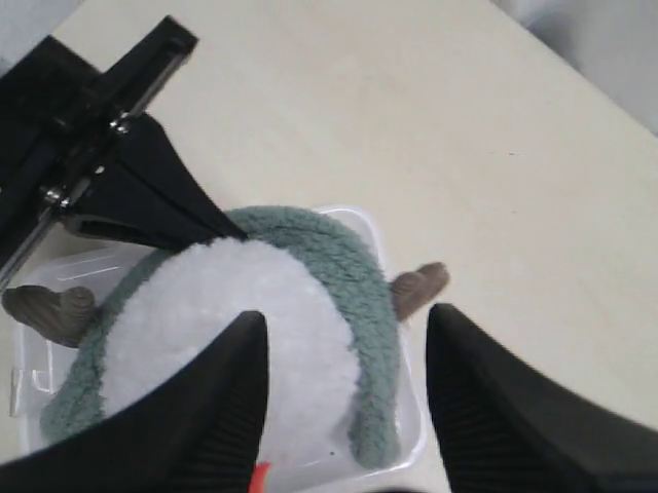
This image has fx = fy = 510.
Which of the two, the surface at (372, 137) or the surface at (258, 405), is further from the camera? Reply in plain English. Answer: In terms of distance to the camera, between the surface at (372, 137) and the surface at (258, 405) the larger belongs to the surface at (372, 137).
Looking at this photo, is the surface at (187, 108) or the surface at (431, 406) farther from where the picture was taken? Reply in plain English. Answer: Given the surface at (187, 108) and the surface at (431, 406), the farther one from the lens is the surface at (187, 108).
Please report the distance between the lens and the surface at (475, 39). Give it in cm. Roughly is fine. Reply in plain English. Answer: The depth of the surface at (475, 39) is 47 centimeters.
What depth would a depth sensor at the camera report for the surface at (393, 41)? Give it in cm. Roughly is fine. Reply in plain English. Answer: The scene depth at the surface at (393, 41) is 46 centimeters.
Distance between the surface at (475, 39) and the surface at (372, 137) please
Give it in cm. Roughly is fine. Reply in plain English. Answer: The estimated distance from the surface at (372, 137) to the surface at (475, 39) is 14 centimeters.
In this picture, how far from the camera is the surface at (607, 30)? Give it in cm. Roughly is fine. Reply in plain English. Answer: The surface at (607, 30) appears at a camera distance of 43 centimeters.
